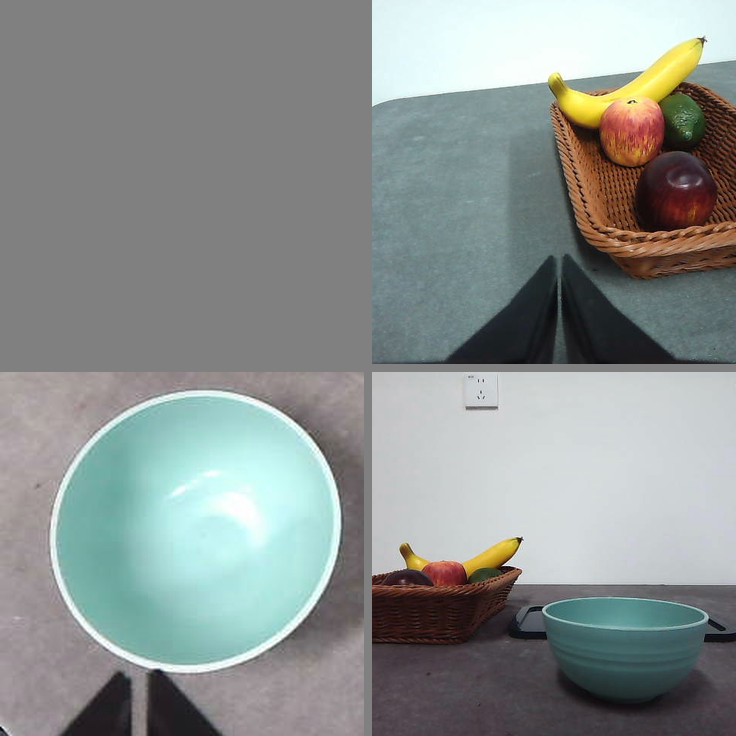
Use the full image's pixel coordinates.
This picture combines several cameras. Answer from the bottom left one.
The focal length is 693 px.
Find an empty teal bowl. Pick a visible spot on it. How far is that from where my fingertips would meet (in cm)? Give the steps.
Where the fingertips would meet: at (141, 694), depth ≈ 12.3 cm
Empty teal bowl: at (196, 531), depth ≈ 33.6 cm
Ahead = object depth - fingertip depth = 33.6 - 12.3 = 21.3 cm
Right of the fingertips ≈ 2.9 cm
Down from the fingertips ≈ -2.8 cm
Total distance = √(ahead² + right² + down²) = √(21.3² + 2.9² + (-2.8)²) = 21.7 cm
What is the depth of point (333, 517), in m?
0.26
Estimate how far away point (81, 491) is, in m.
0.30
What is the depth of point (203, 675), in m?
0.32
